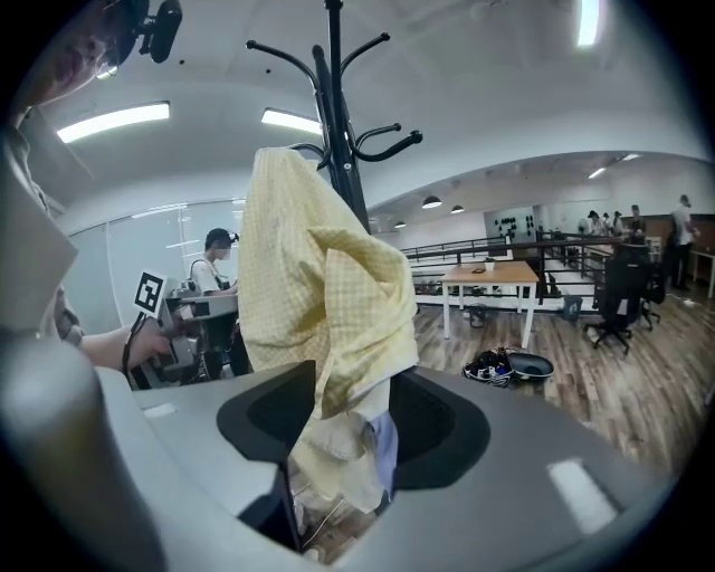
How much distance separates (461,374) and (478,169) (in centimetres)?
255.1

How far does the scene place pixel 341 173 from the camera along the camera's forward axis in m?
0.241

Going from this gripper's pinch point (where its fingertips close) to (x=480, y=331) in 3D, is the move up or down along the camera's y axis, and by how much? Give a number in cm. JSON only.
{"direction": "down", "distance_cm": 55.6}

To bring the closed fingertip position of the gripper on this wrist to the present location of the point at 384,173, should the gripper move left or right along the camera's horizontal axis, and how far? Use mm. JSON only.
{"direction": "right", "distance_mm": 557}

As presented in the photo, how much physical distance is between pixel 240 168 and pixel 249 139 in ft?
1.578

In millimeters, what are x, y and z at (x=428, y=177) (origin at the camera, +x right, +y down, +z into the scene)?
(1157, -1651, 2312)

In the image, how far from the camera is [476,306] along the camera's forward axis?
1.960m

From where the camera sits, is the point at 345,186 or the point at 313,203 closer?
the point at 313,203

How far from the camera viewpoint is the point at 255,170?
17.7cm

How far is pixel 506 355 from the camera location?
1055mm

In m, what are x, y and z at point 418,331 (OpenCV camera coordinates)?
(0.848, 0.675, 2.149)

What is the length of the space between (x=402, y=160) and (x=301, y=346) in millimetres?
3311

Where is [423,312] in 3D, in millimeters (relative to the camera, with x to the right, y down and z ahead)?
(1139, 517, 2671)

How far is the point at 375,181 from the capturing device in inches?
117.98

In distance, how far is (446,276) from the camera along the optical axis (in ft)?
5.985

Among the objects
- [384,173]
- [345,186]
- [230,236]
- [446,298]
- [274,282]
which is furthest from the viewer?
[384,173]

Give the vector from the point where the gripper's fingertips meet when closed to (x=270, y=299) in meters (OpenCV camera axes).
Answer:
(-0.079, -0.034, 0.055)

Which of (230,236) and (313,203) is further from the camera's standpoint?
(230,236)

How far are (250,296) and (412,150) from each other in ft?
10.748

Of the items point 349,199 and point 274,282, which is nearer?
point 274,282

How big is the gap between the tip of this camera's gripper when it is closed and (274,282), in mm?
105

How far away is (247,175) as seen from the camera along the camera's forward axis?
2.060m

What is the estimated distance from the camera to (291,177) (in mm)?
180

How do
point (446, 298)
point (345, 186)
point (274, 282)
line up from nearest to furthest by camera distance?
1. point (274, 282)
2. point (345, 186)
3. point (446, 298)

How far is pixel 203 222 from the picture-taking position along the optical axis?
174.6cm

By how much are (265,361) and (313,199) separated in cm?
18.5

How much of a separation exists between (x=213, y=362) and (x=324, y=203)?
167.3 cm
